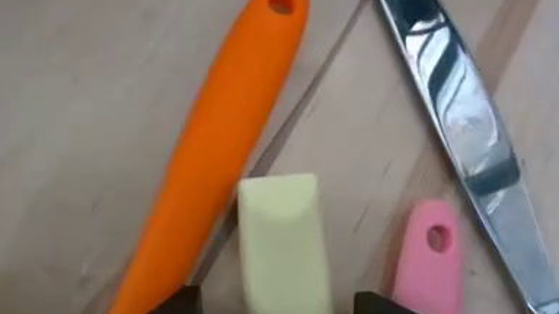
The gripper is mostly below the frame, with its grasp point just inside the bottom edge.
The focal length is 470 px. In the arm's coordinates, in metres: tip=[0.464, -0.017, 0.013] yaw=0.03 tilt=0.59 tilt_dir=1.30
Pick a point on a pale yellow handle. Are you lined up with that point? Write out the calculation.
Pale yellow handle: pixel (284, 281)
Spot straight below the gripper: (279, 309)
Gap right in the image ≈ -0.003 m
Gap up in the image ≈ 0.005 m
Image right, in the arm's axes = (cos(yaw), sin(yaw)) = (cos(0.03), sin(0.03)) = (1.000, 0.030)
Image up, in the arm's axes = (-sin(yaw), cos(yaw)) = (-0.030, 1.000)
Move = gap right × image right + gap up × image up = -0.003 × (1.000, 0.030) + 0.005 × (-0.030, 1.000) = (-0.003, 0.005) m
Target = tip + move = (0.464, -0.017) + (-0.003, 0.005) = (0.461, -0.012) m
Distance to move = √((-0.003)² + 0.005²) = 0.006 m
Lined up (within 0.02 m)? 0.006 < 0.02, so yes
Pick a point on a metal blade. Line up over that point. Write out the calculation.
Metal blade: pixel (465, 121)
Spot straight below the gripper: (279, 309)
Gap right in the image ≈ 0.045 m
Gap up in the image ≈ 0.046 m
Image right, in the arm's axes = (cos(yaw), sin(yaw)) = (cos(0.03), sin(0.03)) = (1.000, 0.030)
Image up, in the arm's axes = (-sin(yaw), cos(yaw)) = (-0.030, 1.000)
Move = gap right × image right + gap up × image up = 0.045 × (1.000, 0.030) + 0.046 × (-0.030, 1.000) = (0.044, 0.047) m
Target = tip + move = (0.464, -0.017) + (0.044, 0.047) = (0.508, 0.030) m
Distance to move = √(0.044² + 0.047²) = 0.064 m
Lined up already (within 0.02 m)? 0.064 ≥ 0.02, so no
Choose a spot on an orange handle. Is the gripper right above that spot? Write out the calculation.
Orange handle: pixel (219, 150)
Spot straight below the gripper: (279, 309)
Gap right in the image ≈ -0.016 m
Gap up in the image ≈ 0.033 m
Image right, in the arm's axes = (cos(yaw), sin(yaw)) = (cos(0.03), sin(0.03)) = (1.000, 0.030)
Image up, in the arm's axes = (-sin(yaw), cos(yaw)) = (-0.030, 1.000)
Move = gap right × image right + gap up × image up = -0.016 × (1.000, 0.030) + 0.033 × (-0.030, 1.000) = (-0.017, 0.033) m
Target = tip + move = (0.464, -0.017) + (-0.017, 0.033) = (0.447, 0.016) m
Distance to move = √((-0.017)² + 0.033²) = 0.037 m
Lined up (within 0.02 m)? 0.037 ≥ 0.02, so no
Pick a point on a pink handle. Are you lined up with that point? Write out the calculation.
Pink handle: pixel (428, 258)
Spot straight below the gripper: (279, 309)
Gap right in the image ≈ 0.033 m
Gap up in the image ≈ 0.011 m
Image right, in the arm's axes = (cos(yaw), sin(yaw)) = (cos(0.03), sin(0.03)) = (1.000, 0.030)
Image up, in the arm's axes = (-sin(yaw), cos(yaw)) = (-0.030, 1.000)
Move = gap right × image right + gap up × image up = 0.033 × (1.000, 0.030) + 0.011 × (-0.030, 1.000) = (0.033, 0.012) m
Target = tip + move = (0.464, -0.017) + (0.033, 0.012) = (0.497, -0.005) m
Distance to move = √(0.033² + 0.012²) = 0.035 m
Lined up (within 0.02 m)? 0.035 ≥ 0.02, so no
